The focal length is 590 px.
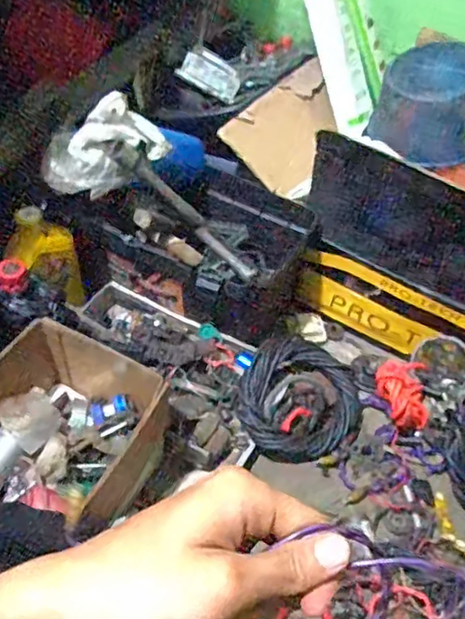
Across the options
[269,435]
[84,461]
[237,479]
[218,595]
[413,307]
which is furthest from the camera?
[413,307]

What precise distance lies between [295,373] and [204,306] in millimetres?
170

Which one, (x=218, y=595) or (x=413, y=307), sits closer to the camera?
(x=218, y=595)

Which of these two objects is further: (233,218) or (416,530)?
(233,218)

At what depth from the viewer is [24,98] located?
0.787m

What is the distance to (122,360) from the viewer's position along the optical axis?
73.7 centimetres

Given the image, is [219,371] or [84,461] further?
[219,371]

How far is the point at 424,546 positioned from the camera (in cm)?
74.7

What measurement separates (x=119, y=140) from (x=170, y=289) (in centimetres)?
23.5

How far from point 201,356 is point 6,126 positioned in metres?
0.407

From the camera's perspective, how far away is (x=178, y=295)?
900mm

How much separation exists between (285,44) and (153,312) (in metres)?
0.539

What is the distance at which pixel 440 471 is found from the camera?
2.739ft

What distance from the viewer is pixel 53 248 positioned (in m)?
0.865

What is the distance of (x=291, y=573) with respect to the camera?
0.763ft

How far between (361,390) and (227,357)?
22.5 cm

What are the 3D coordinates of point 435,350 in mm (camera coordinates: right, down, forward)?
(312, 64, 918)

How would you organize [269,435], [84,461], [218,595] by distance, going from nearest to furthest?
[218,595] → [84,461] → [269,435]

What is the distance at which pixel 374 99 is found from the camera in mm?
984

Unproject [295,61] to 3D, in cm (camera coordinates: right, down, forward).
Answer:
(11.2, -44.1, 109.2)

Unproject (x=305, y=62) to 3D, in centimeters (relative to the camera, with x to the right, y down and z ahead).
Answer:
(12.6, -42.8, 106.3)

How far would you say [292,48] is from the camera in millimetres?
1086

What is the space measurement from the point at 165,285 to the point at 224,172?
0.207m
